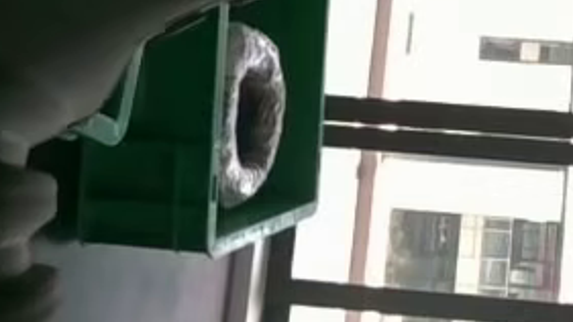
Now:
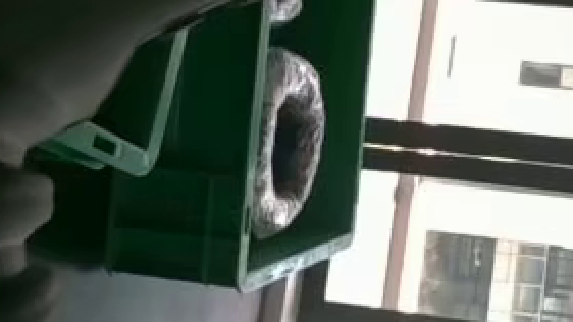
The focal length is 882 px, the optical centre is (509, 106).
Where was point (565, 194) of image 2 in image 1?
[527, 165]
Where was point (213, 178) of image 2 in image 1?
[179, 147]
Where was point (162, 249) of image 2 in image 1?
[132, 219]
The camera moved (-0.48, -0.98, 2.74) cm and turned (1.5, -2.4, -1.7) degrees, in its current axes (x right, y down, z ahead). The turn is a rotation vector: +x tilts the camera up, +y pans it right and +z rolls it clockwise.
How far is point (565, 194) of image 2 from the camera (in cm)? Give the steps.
In image 1: (527, 165)
Lens distortion: small
Corrected for the turn = (527, 165) rotated by (-1.5, 2.4, 1.7) degrees = (562, 189)
Shift in y = 189 − 194 = -5 px, too small to triangulate
Depth ≈ 237.5 cm
